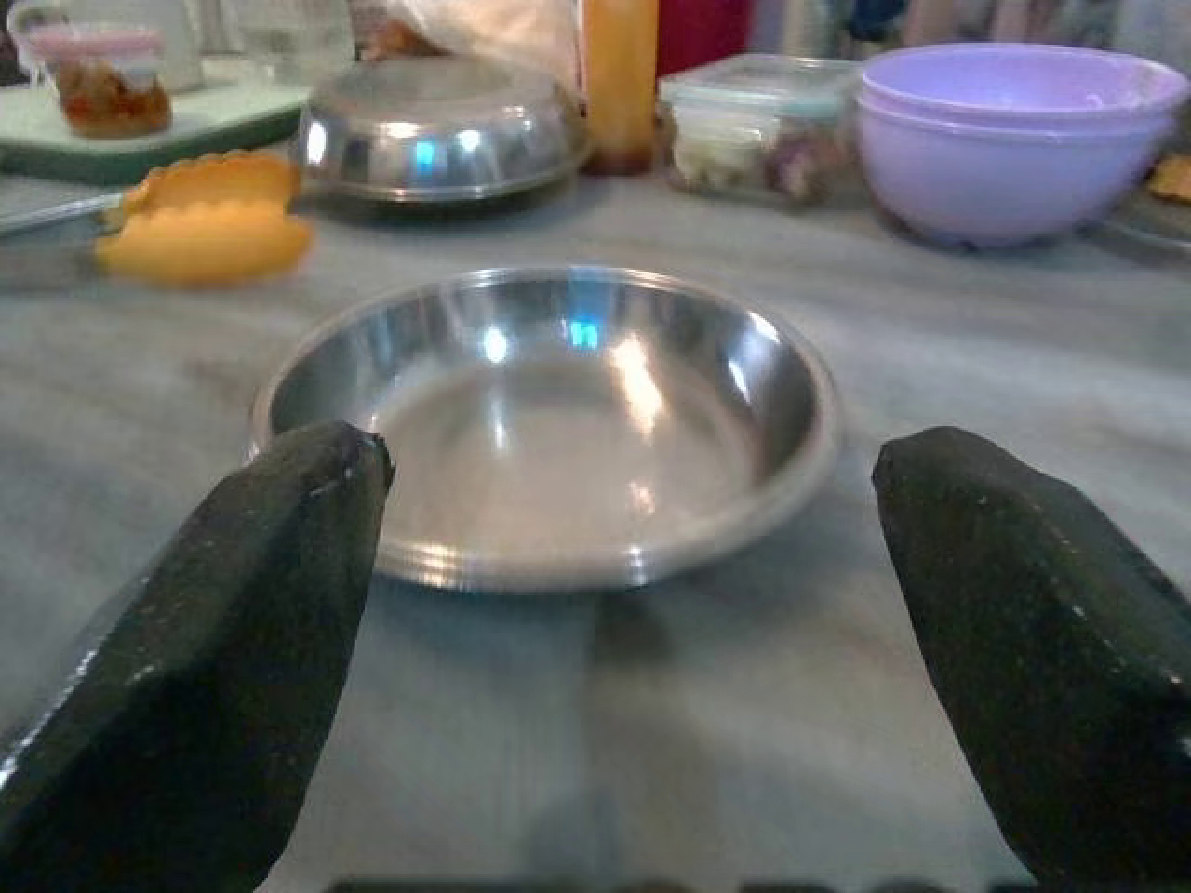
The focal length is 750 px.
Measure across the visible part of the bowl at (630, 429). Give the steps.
Real span ~ 14.3 cm
Edge pixels: (252, 429), (838, 429)
Span in pixels = 838 - 252 = 586 px
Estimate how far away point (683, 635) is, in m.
0.163
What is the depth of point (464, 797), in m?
0.133
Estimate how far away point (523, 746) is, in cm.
14.2
